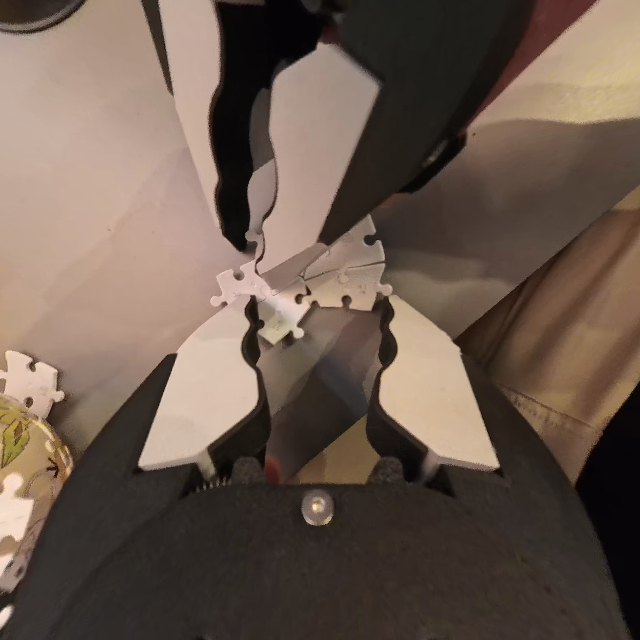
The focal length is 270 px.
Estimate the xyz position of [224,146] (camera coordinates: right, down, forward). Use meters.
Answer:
(-0.033, -0.059, 0.091)

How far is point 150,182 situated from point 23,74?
0.309ft

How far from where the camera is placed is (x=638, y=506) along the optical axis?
11.2 cm

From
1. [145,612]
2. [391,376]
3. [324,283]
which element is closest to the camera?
[145,612]

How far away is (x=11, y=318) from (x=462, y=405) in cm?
22.4

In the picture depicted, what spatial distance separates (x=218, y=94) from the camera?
75mm

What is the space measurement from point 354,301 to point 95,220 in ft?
0.489

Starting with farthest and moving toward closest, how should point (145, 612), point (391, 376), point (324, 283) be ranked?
point (324, 283), point (391, 376), point (145, 612)

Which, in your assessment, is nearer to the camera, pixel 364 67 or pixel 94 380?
pixel 364 67

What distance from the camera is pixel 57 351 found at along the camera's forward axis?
14.8 cm

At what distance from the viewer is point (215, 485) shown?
0.216 feet

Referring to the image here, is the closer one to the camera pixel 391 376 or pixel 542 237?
pixel 391 376

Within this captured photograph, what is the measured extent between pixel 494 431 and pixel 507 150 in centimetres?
15.1

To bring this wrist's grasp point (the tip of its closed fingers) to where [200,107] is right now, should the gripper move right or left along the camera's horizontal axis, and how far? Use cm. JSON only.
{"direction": "left", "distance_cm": 3.7}

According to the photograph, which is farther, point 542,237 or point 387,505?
point 542,237

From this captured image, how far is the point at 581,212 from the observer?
0.141m

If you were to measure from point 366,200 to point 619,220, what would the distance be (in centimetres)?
19.5

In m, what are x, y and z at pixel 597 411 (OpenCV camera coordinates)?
(0.142, 0.047, 0.138)

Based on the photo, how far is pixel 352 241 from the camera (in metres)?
0.135

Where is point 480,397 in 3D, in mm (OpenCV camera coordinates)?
(44, 22, 74)

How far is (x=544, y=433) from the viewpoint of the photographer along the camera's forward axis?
145 mm

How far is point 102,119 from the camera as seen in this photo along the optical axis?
0.487ft

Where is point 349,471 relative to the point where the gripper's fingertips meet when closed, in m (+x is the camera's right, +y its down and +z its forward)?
(0.016, 0.093, 0.003)

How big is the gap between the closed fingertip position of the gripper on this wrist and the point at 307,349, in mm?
27

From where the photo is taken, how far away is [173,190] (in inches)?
5.80

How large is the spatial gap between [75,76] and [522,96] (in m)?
0.243

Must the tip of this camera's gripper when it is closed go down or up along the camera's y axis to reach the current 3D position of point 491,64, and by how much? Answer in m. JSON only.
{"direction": "up", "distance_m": 0.028}
